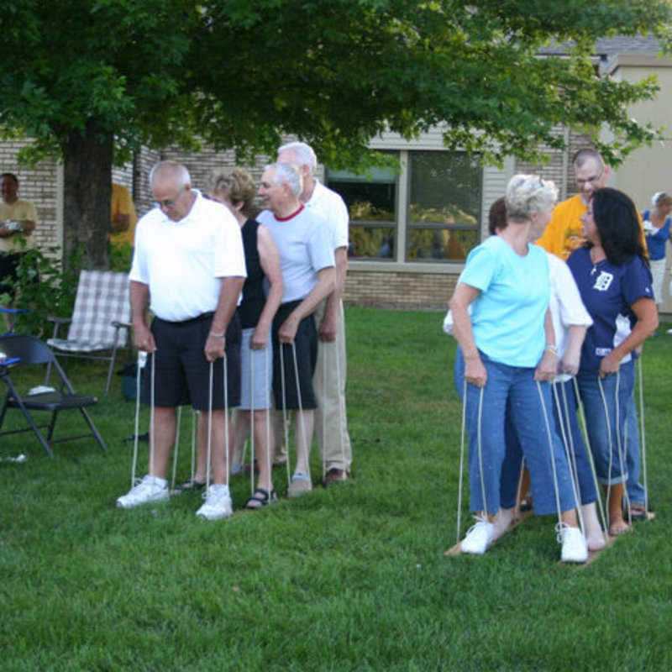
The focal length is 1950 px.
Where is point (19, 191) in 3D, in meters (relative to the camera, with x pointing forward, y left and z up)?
(36.39, 5.91, 2.69)

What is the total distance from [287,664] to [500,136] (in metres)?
13.5

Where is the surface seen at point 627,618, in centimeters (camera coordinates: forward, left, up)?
(752, -113, -109)

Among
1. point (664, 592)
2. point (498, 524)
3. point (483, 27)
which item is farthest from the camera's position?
point (483, 27)

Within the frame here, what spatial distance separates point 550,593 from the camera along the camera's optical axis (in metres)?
8.06

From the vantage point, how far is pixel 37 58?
16.0 metres

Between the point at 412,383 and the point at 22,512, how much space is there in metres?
9.73

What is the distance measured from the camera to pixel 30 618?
24.2 feet

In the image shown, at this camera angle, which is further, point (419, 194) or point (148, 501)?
point (419, 194)

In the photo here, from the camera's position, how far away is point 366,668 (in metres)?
6.66

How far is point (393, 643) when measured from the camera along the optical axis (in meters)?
7.06

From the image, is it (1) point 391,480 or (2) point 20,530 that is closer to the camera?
(2) point 20,530

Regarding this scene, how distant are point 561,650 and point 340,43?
11524 mm

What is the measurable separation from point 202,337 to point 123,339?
9098 mm

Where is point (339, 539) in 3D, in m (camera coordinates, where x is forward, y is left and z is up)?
(9.46, -0.02, -0.99)

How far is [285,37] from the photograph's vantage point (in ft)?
56.3

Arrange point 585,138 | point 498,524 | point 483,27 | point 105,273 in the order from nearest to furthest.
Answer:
1. point 498,524
2. point 483,27
3. point 105,273
4. point 585,138

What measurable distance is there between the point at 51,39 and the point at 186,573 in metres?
8.68

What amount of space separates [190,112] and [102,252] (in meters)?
2.12

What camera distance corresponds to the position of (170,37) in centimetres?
1636

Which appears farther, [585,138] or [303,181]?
[585,138]

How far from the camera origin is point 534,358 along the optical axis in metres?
8.93

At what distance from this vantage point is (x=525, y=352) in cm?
889
